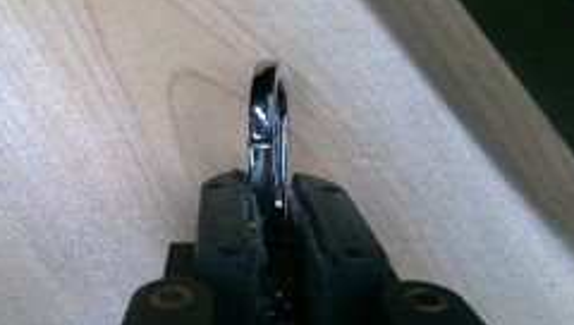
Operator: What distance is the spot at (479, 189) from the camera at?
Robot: Approximately 11.7 centimeters.
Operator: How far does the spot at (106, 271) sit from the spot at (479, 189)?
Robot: Approximately 8.2 centimeters.
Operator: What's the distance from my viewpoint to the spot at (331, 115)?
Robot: Approximately 11.3 centimeters.
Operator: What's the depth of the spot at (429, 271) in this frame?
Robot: Approximately 11.5 centimeters.
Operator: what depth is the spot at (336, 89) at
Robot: Approximately 11.4 centimeters.
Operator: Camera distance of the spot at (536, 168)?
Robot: Approximately 11.8 centimeters.
